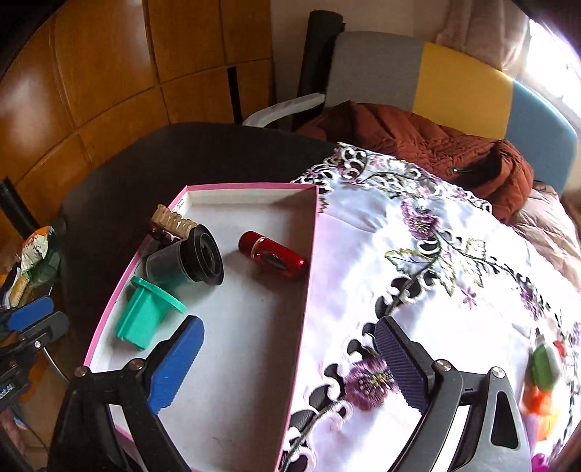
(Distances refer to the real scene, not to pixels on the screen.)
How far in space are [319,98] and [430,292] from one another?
0.904 meters

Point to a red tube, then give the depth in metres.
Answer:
(272, 254), 0.200 metres

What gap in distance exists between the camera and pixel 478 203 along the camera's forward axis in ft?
0.955

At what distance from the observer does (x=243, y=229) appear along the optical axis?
0.255 metres

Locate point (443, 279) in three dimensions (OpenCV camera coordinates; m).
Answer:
(0.168, 0.028, 0.199)

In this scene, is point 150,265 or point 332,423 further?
point 150,265

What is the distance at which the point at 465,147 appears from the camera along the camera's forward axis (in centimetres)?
42.6

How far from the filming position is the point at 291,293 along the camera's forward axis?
19.7 cm

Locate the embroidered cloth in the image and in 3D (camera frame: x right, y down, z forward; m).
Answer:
(417, 254), at (0.148, 0.000, 0.228)

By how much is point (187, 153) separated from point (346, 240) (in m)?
0.407

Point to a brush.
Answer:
(170,223)

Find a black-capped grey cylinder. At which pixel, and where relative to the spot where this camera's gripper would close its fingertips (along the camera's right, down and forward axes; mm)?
[192,263], offset (-81, -29, 44)

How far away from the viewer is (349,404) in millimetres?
140

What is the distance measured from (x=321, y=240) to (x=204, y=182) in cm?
22.6

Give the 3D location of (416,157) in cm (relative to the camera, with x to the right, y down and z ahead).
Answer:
(31.8, -24.2, 45.4)

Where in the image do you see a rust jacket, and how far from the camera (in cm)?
[435,145], 48.2 cm

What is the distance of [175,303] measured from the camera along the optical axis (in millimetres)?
165

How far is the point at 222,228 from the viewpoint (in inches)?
10.20

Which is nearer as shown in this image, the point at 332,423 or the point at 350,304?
the point at 332,423

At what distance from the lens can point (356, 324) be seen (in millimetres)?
184

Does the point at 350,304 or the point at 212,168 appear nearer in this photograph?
the point at 350,304

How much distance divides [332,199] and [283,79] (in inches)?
50.53
